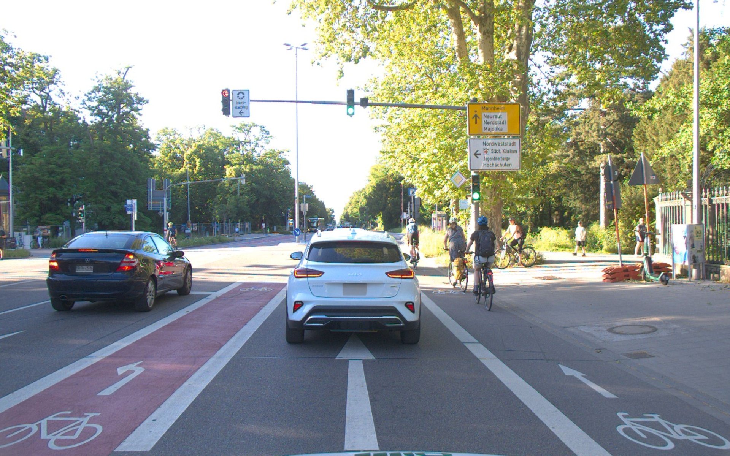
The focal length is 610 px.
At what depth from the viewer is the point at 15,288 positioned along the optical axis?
1637 cm

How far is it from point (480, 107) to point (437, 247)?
11.6 m

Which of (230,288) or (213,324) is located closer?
(213,324)

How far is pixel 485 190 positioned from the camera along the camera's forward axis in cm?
2397

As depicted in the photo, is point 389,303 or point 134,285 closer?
point 389,303

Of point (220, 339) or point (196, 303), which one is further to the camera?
point (196, 303)

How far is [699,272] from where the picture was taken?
1439cm

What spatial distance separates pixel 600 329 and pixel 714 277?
6.52 meters

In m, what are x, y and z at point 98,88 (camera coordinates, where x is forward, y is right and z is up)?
(59.27, -26.35, 12.49)

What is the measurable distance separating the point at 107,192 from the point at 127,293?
176 ft

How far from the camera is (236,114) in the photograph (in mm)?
20710

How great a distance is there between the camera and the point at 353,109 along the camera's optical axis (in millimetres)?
20447

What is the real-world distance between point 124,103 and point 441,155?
46724mm

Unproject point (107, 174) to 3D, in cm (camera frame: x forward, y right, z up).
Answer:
(5881, -2528, 455)

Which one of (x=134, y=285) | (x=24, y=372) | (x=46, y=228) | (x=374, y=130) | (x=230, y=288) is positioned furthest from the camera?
(x=46, y=228)

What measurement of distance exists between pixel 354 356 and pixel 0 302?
368 inches

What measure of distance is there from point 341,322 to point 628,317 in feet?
17.6

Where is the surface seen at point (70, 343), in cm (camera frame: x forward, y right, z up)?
(832, -408, -154)

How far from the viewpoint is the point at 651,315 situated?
1008cm

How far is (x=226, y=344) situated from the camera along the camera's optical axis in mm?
8185

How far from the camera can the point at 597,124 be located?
74.2m

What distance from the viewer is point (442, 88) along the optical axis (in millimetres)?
21870

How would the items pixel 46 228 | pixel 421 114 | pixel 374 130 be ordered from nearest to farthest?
pixel 421 114 < pixel 374 130 < pixel 46 228
